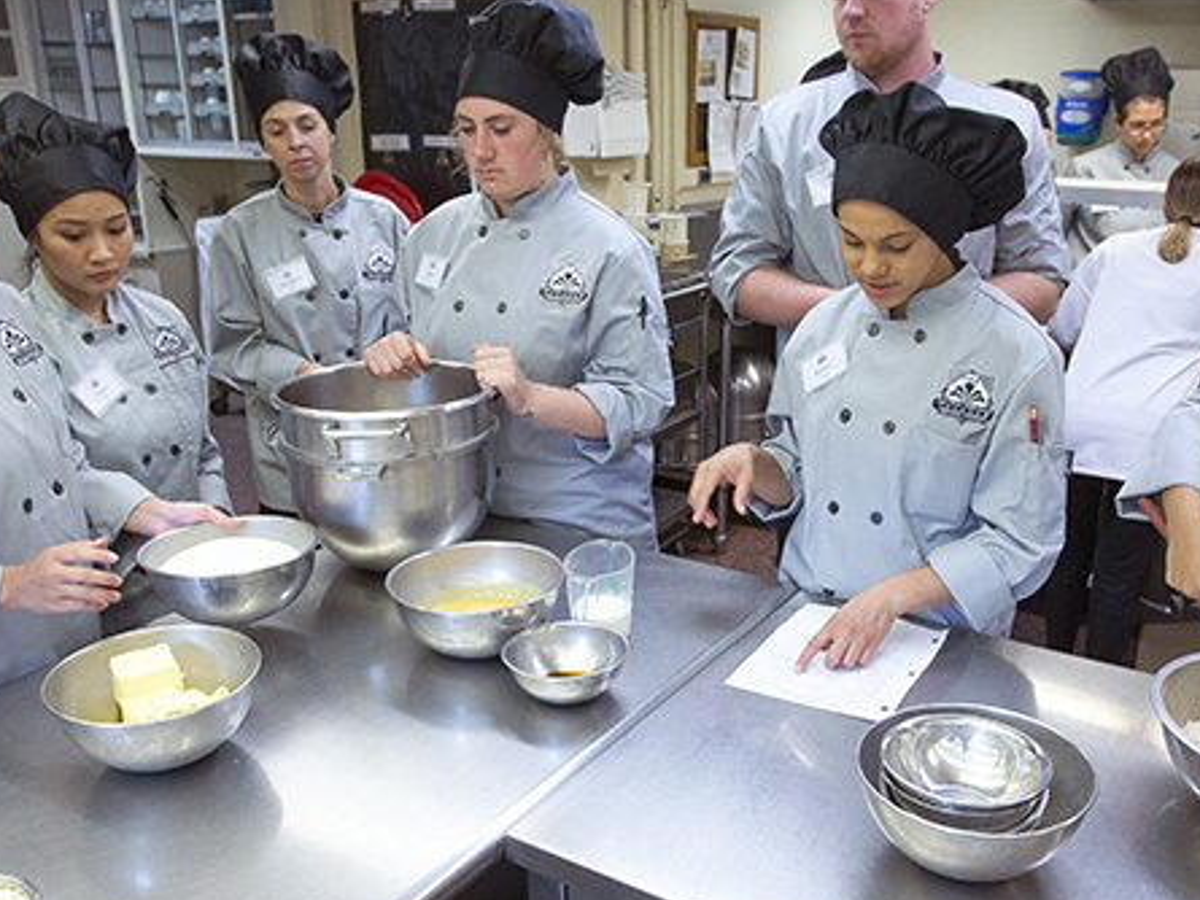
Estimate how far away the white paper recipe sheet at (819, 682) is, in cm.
143.7
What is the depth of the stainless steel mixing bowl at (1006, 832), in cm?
101.7
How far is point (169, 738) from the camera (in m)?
1.234
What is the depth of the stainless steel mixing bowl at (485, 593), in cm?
158.1
